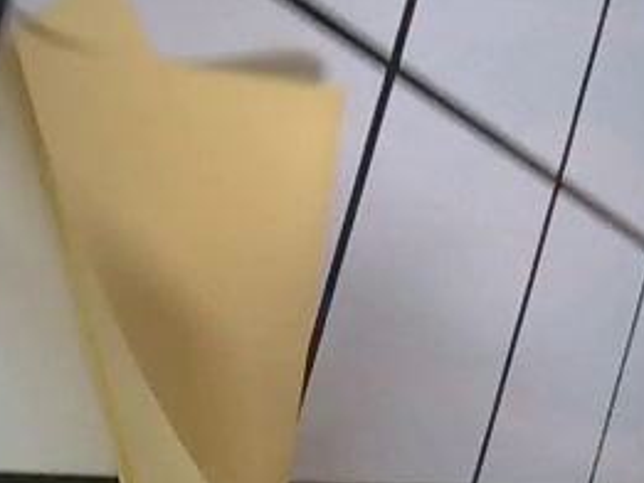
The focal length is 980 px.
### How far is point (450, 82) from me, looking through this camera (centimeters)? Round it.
It's roughly 25 centimeters from the lens.

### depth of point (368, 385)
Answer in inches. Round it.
About 10 inches.

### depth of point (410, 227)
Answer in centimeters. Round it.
24 centimeters.

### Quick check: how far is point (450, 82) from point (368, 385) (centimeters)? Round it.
My estimate is 8 centimeters.

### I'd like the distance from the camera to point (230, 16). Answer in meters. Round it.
About 0.18 meters from the camera.

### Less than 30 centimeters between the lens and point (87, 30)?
yes

